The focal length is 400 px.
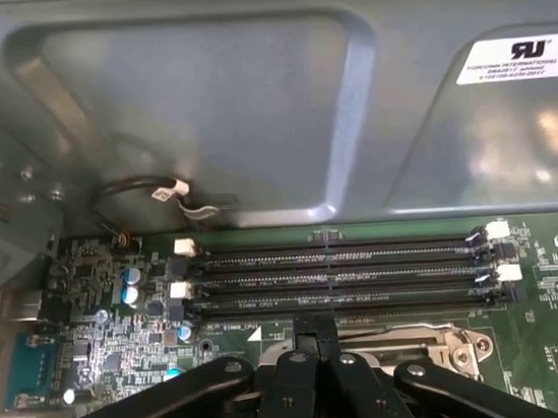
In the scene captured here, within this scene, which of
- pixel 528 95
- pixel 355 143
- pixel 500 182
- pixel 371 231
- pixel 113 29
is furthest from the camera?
pixel 371 231

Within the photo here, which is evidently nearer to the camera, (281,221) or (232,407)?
(232,407)

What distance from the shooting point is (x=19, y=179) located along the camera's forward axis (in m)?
0.142

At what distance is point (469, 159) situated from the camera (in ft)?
0.506

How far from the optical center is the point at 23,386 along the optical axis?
173mm

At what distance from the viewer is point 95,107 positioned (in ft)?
0.390

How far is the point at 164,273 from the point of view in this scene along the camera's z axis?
0.199 m

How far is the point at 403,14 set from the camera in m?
0.090

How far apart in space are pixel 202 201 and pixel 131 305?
0.063 metres

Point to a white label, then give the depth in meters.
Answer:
(520, 57), 0.104 meters

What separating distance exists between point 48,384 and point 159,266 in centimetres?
7.0

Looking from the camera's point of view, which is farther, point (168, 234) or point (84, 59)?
point (168, 234)

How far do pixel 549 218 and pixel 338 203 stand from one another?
0.364ft

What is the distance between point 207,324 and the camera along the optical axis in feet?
0.619

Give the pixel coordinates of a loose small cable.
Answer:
(175, 196)

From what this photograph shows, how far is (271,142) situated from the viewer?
5.65 inches

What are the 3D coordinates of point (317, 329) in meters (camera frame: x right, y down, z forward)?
(0.014, 0.044, 0.146)

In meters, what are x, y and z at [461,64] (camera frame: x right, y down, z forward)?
(0.048, -0.038, 0.105)

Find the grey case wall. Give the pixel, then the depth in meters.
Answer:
(211, 91), 0.117 meters
